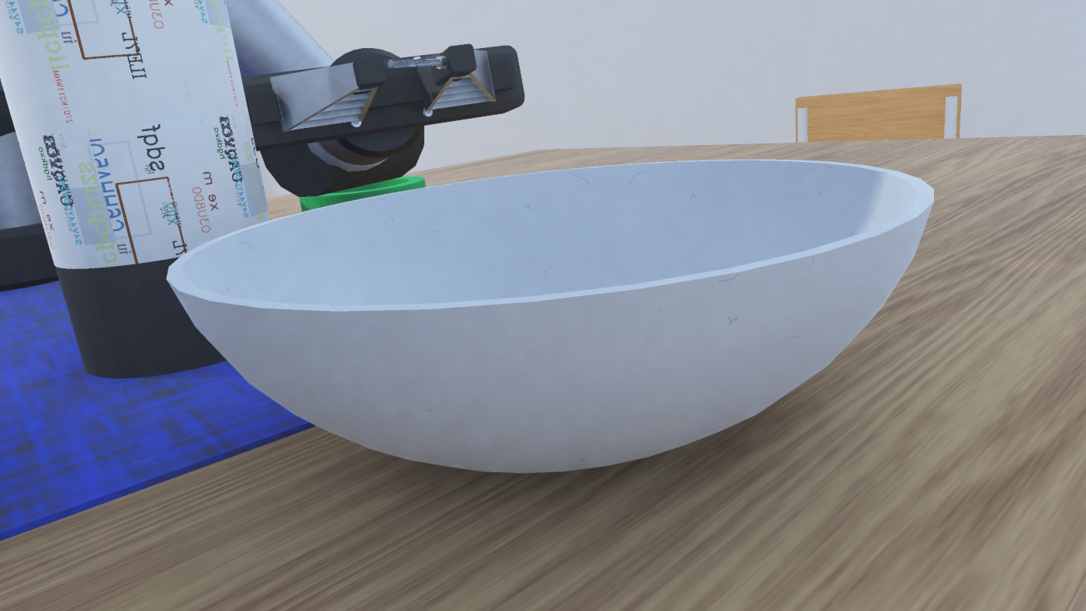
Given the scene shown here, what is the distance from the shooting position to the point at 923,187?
16.4 cm

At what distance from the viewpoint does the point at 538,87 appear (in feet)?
10.21

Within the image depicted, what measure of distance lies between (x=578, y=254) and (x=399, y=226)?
63 mm

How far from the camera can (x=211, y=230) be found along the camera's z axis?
26.5cm

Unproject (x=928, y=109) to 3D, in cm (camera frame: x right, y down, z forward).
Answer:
(101.7, -51.6, 200.1)

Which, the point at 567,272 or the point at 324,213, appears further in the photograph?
the point at 567,272

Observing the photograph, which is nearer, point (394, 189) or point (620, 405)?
point (620, 405)

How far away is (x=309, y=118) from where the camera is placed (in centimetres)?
31.8

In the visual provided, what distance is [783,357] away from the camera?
0.422 ft

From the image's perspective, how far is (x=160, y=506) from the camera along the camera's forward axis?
0.18 m

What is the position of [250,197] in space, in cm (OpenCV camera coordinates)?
(-10.8, -4.0, 28.0)

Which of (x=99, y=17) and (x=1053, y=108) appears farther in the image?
(x=1053, y=108)

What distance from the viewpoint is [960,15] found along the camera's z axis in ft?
11.09

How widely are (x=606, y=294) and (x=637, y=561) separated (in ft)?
0.18

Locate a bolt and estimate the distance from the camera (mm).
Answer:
[437,62], 295 mm

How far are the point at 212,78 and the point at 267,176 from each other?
294.0cm

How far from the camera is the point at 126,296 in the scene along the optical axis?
0.26 metres

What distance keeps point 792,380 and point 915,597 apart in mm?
40
